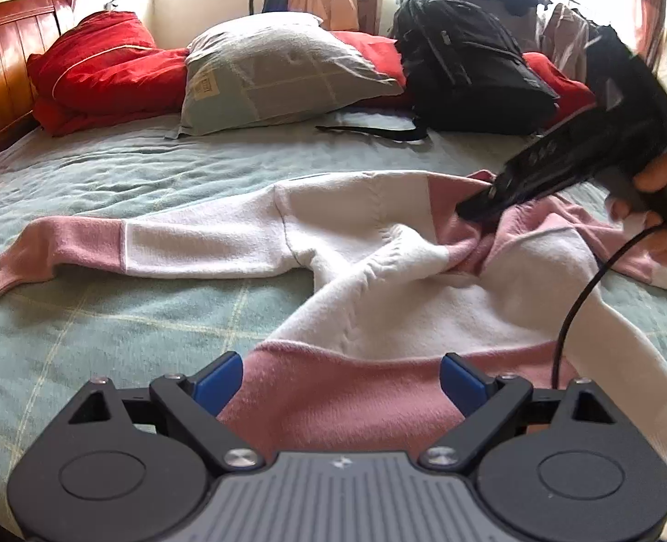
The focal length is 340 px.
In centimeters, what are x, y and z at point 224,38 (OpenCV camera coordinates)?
(-27.0, -56.7, 66.7)

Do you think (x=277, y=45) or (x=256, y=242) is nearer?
(x=256, y=242)

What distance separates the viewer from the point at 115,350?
224 millimetres

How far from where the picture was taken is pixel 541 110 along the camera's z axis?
59.1cm

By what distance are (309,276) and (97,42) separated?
102.9cm

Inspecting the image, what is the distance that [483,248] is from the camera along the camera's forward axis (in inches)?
12.18

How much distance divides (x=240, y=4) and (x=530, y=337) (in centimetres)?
250.7

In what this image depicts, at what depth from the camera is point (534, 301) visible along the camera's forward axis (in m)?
0.261

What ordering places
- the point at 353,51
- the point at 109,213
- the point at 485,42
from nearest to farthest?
the point at 109,213 → the point at 485,42 → the point at 353,51

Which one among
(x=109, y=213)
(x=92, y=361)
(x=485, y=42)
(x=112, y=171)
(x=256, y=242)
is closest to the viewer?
(x=92, y=361)

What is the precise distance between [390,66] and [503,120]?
0.316 m

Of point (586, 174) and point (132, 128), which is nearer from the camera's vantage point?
point (586, 174)

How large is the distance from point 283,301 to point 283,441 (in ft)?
0.401

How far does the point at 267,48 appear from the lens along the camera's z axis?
1.990ft

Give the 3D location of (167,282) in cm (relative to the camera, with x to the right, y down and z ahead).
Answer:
(-15.0, 1.0, 28.3)

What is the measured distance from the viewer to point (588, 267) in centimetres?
23.5

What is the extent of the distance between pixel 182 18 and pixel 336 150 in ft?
7.427

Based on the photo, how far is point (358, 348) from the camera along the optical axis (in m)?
0.224

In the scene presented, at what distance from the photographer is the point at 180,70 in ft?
2.203

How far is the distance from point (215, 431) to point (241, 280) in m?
0.232

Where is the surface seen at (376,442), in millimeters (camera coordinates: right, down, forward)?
(25, 102, 185)

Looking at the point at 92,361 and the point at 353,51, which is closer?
the point at 92,361

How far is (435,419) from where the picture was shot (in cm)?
19.6
